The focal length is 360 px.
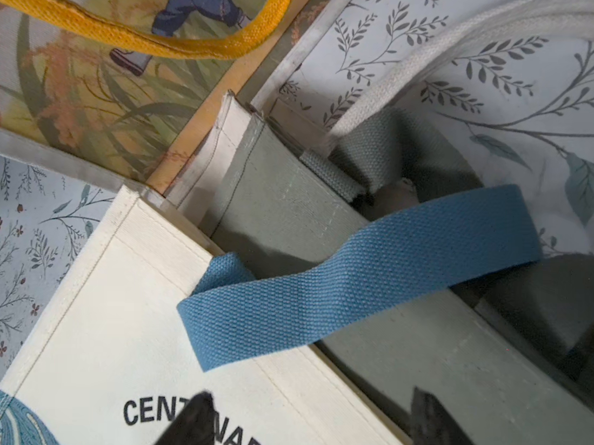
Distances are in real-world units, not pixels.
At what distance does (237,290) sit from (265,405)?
6.0 cm

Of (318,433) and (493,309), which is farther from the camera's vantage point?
(318,433)

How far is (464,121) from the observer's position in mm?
235

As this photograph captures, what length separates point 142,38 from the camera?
0.633ft

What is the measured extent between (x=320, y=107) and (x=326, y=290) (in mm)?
161

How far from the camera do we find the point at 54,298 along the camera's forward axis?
23.9 centimetres

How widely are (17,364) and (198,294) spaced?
137mm

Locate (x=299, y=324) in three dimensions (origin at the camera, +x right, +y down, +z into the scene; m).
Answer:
(0.001, 0.045, 0.176)

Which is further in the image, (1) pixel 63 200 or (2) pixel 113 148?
(1) pixel 63 200

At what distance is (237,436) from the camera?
0.204 meters

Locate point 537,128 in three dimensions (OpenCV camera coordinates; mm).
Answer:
(149, -54, 214)

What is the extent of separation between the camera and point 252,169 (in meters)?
0.229

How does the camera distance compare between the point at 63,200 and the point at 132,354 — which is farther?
the point at 63,200

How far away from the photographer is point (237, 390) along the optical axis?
209mm

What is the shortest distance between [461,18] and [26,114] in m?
0.289

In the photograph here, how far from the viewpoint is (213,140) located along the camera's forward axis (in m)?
0.276

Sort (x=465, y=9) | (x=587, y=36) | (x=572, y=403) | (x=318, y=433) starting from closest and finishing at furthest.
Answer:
(x=572, y=403)
(x=318, y=433)
(x=587, y=36)
(x=465, y=9)

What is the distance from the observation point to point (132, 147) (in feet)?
0.925

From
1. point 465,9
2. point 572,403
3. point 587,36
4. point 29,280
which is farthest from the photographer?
point 29,280

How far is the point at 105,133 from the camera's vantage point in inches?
10.28

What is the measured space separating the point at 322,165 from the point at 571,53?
0.572 feet

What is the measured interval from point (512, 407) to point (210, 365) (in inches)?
5.38

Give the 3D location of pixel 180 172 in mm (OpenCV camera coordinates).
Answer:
(-96, -39, 305)
